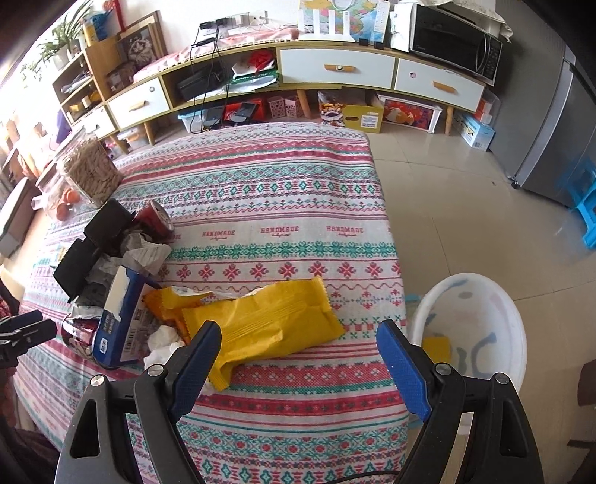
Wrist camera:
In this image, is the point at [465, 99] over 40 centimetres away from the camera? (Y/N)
Y

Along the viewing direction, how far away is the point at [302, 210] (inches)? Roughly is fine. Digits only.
10

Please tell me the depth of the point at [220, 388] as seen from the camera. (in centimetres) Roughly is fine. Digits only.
15

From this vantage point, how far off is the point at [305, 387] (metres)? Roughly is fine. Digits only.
0.17

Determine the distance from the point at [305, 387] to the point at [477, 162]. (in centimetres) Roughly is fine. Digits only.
123

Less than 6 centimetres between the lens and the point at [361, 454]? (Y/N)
N

